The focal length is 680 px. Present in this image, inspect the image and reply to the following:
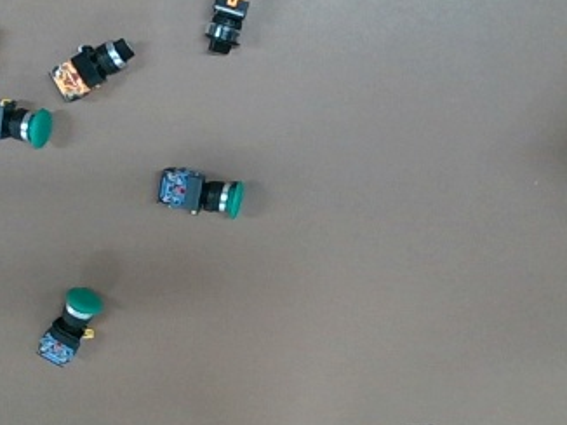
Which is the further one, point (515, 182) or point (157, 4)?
point (515, 182)

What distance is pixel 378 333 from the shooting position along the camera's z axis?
27.96 inches

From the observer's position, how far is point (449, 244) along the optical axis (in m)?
0.689

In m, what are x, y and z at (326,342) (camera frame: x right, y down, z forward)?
(0.044, 0.135, 0.712)

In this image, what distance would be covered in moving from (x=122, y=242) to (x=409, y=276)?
0.967 feet

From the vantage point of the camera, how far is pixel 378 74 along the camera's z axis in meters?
0.647

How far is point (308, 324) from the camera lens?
27.83 inches

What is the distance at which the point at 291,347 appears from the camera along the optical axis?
2.337 ft

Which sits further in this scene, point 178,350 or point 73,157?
point 178,350

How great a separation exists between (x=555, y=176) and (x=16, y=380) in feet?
1.966

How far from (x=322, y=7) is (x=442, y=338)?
1.173ft

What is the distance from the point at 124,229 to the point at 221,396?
8.21 inches

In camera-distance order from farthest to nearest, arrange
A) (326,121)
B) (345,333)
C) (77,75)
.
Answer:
1. (345,333)
2. (326,121)
3. (77,75)

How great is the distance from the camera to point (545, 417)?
0.735m

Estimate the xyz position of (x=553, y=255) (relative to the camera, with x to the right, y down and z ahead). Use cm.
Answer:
(27.3, 4.3, 69.3)

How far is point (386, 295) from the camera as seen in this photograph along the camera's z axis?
0.700 metres

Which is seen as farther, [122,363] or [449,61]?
[122,363]

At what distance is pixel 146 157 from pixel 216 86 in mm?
99

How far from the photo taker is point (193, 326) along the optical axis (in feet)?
2.315

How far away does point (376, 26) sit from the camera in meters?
0.637

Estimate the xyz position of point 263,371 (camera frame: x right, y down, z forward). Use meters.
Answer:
(-0.022, 0.168, 0.719)

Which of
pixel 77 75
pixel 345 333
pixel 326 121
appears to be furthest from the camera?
pixel 345 333

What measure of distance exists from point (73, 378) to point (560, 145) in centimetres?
55.5
